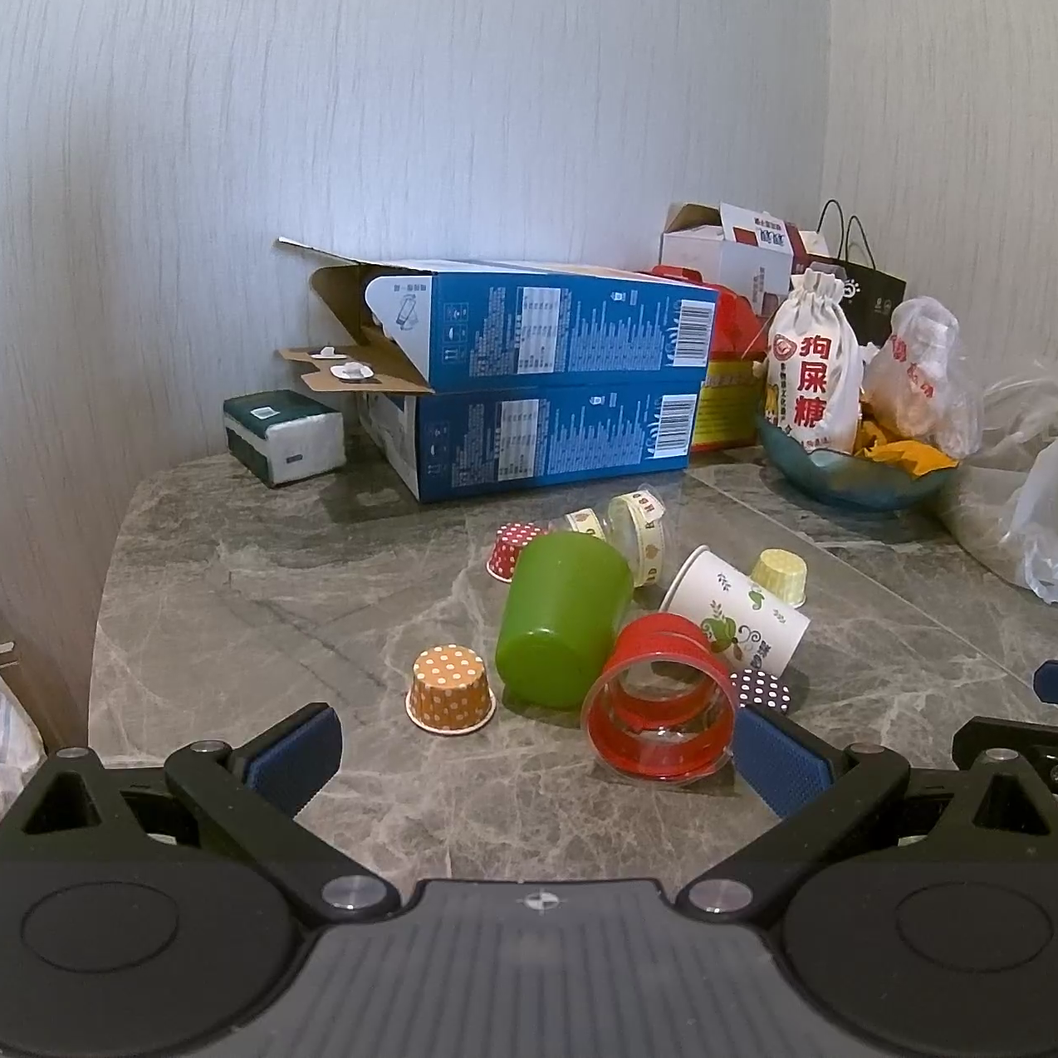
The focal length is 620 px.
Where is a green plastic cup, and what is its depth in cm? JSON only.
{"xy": [570, 595], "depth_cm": 32.7}
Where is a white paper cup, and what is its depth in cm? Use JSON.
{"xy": [745, 621], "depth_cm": 33.3}
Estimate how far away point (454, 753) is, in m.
0.31
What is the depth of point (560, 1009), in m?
0.04
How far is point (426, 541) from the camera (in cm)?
49.7
